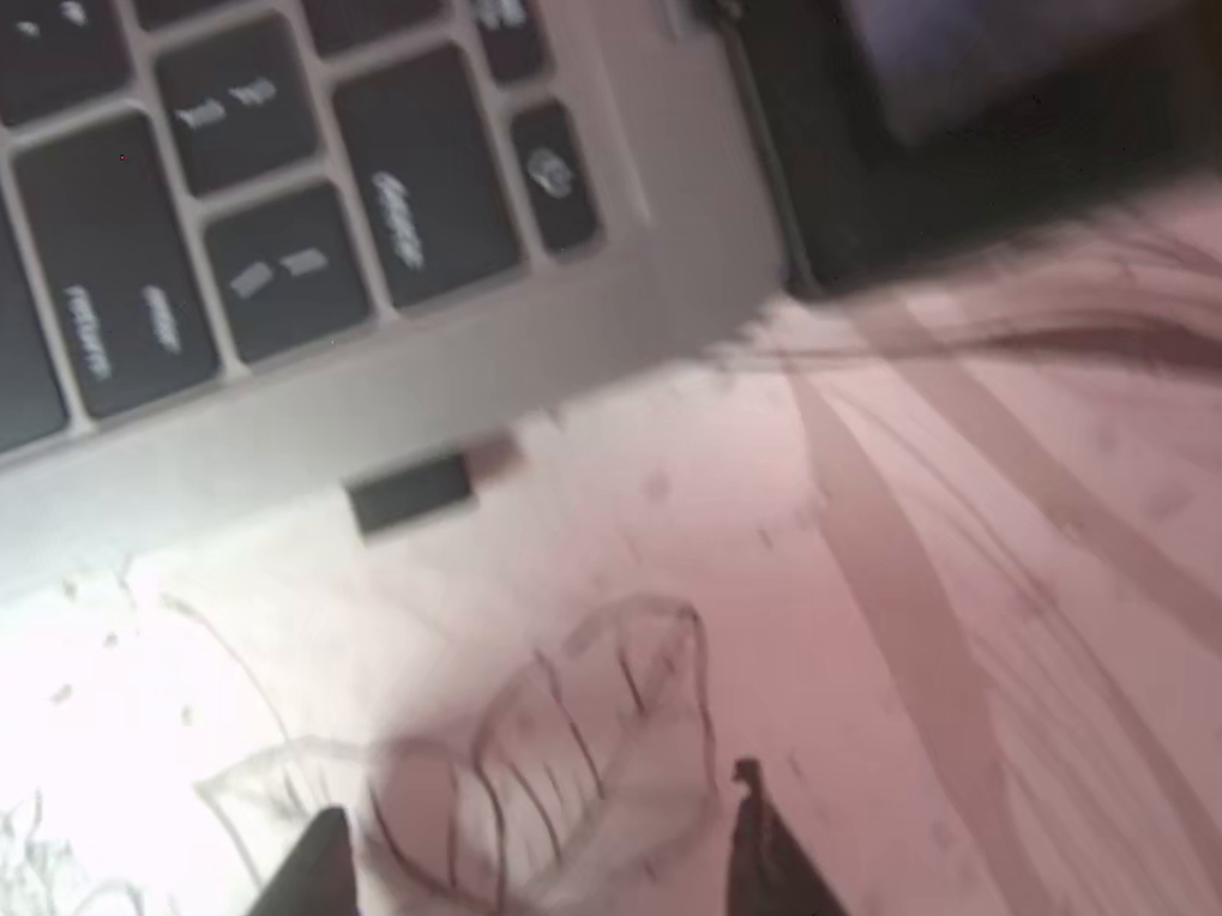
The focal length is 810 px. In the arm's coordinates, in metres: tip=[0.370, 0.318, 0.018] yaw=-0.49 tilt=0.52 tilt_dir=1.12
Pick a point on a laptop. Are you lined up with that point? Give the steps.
Laptop: pixel (85, 109)
Where the gripper would land: (546, 828)
Error right in the picture ≈ -0.054 m
Error up in the picture ≈ 0.081 m
Picture right, in the arm's axes = (cos(yaw), sin(yaw)) = (cos(-0.49), sin(-0.49)) = (0.882, -0.471)
Picture up, in the arm's axes = (-sin(yaw), cos(yaw)) = (0.471, 0.882)
Move = error right × picture right + error up × picture up = -0.054 × (0.882, -0.471) + 0.081 × (0.471, 0.882) = (-0.009, 0.097) m
New position = tip + move = (0.370, 0.318) + (-0.009, 0.097) = (0.361, 0.415) m
Distance to move = √((-0.009)² + 0.097²) = 0.097 m
Lined up (within 0.02 m)? 0.097 ≥ 0.02, so no
